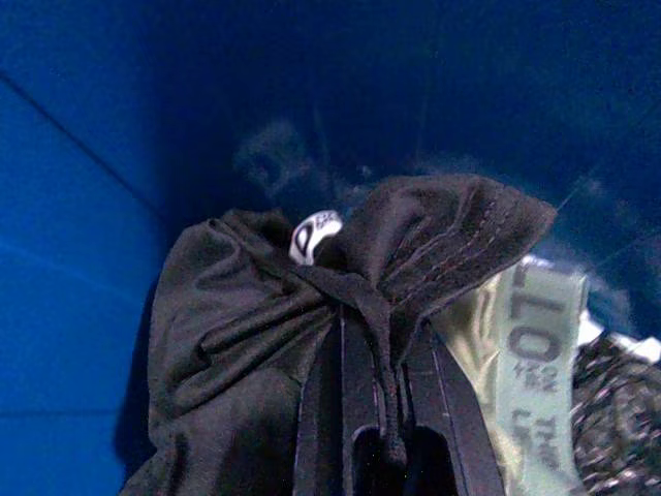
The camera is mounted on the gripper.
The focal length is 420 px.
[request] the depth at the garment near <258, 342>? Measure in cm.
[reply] 11.9
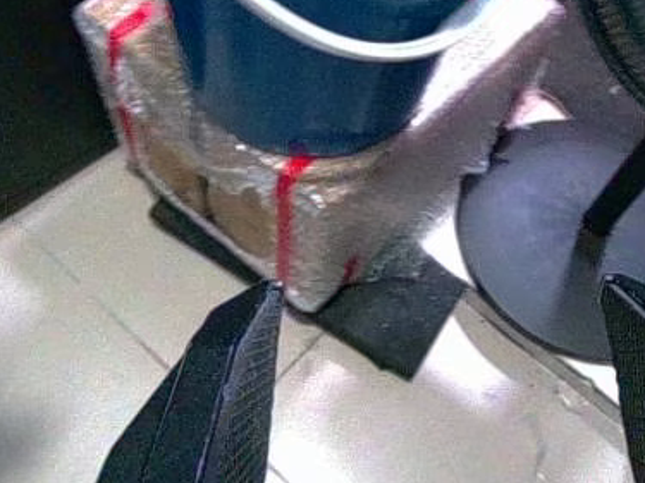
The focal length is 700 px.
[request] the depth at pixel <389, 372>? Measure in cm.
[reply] 79.6
